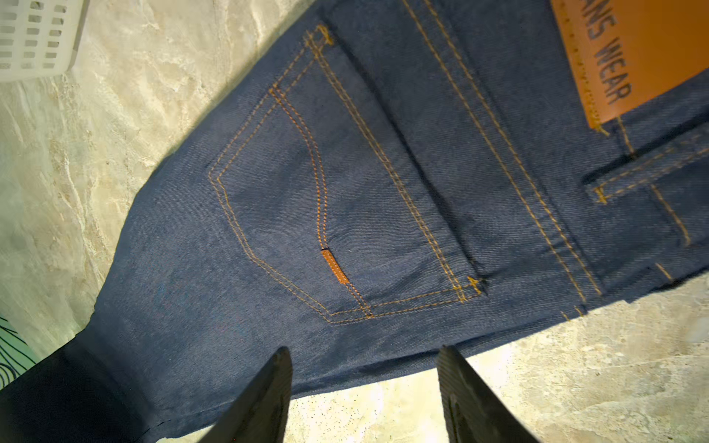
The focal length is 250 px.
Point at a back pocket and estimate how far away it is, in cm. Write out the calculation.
Position in the image: (336, 220)
Edges: (263, 96), (391, 314)
Size in pixels = sqrt((391 - 263)^2 + (314 - 96)^2) = 253 px
Real size ≈ 16.2 cm
Depth = focal length * real size / size in pixels = 250 * 16.2 / 253 = 16.0 cm
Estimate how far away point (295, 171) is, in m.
0.17
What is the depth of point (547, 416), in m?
0.17
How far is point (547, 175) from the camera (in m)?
0.12
